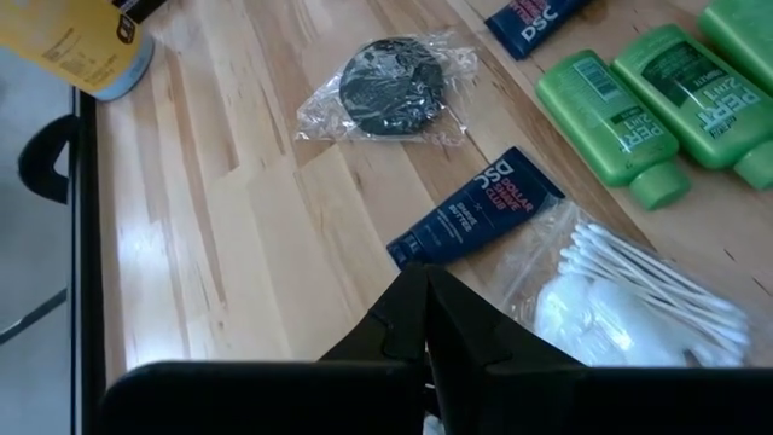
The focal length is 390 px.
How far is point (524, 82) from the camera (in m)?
0.26
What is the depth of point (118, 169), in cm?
43.3
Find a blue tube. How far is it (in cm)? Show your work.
Location: (511, 192)
Edge pixels: (453, 195), (489, 242)
Apparent size = √((489 − 453)² + (242 − 195)²) = 59 px
Real size ≈ 3.5 cm
Depth = focal length × real size / apparent size = 390 × 3.5 / 59 = 23.1 cm
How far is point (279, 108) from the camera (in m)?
0.35
